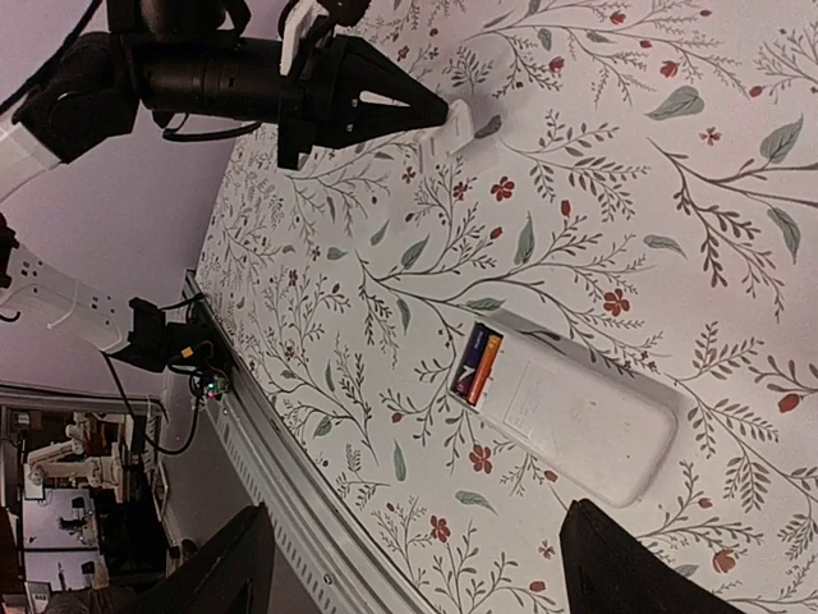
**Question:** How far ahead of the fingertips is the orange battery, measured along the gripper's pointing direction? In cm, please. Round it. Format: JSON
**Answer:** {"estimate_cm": 15}

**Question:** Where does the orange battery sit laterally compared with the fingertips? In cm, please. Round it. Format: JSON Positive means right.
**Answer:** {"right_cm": 5}

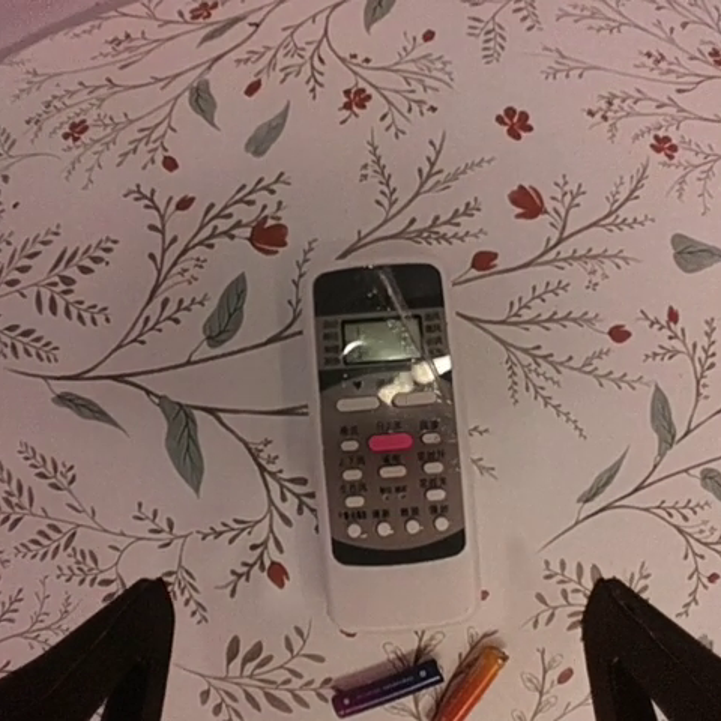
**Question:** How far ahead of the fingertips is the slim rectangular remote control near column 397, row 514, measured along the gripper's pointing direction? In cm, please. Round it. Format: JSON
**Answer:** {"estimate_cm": 6}

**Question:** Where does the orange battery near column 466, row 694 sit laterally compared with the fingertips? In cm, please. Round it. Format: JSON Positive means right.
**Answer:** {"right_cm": 3}

